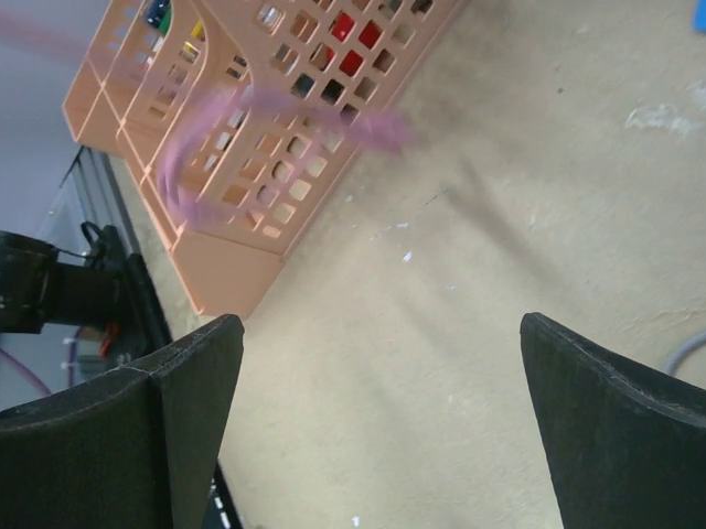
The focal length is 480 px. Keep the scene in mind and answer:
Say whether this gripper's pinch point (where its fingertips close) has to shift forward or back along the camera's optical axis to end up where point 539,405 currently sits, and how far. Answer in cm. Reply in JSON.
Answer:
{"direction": "back", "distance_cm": 2.2}

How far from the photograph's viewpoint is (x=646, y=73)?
0.227m

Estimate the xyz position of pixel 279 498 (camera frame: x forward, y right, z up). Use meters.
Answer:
(0.335, -0.051, -0.164)

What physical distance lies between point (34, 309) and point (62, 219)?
30.2cm

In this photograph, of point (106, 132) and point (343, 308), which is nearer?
point (343, 308)

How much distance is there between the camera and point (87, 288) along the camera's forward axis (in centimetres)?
49.8

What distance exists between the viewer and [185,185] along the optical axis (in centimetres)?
37.7

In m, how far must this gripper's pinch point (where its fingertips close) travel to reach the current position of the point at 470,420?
0.135

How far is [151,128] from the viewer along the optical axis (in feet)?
1.388

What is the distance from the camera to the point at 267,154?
0.312 meters

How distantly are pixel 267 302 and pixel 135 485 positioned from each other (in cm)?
29.8

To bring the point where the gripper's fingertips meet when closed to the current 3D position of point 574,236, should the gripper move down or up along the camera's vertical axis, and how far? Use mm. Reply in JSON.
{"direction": "up", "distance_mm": 32}

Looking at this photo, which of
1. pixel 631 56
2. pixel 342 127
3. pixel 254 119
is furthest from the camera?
pixel 342 127

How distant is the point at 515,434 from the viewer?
0.774 ft

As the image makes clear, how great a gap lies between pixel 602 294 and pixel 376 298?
5.46 inches

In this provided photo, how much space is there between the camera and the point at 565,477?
10.9 centimetres

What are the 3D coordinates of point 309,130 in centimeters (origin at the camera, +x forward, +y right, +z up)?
(31.6, -2.8, 8.7)

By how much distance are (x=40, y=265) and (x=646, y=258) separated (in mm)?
485

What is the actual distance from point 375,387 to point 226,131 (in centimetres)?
22.4

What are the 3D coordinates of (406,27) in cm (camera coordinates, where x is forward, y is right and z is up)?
(30.9, 3.5, 15.4)

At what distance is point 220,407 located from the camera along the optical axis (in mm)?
129

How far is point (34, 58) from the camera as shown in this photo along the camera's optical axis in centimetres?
61.8

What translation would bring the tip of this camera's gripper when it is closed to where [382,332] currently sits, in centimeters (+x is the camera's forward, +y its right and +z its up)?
(15.5, 1.0, -2.5)

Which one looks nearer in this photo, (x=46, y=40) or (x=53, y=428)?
(x=53, y=428)

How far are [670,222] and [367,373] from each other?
189 mm

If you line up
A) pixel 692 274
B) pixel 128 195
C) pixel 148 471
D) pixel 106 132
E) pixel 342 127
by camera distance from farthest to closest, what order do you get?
1. pixel 128 195
2. pixel 106 132
3. pixel 342 127
4. pixel 692 274
5. pixel 148 471

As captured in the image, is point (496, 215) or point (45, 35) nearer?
point (496, 215)
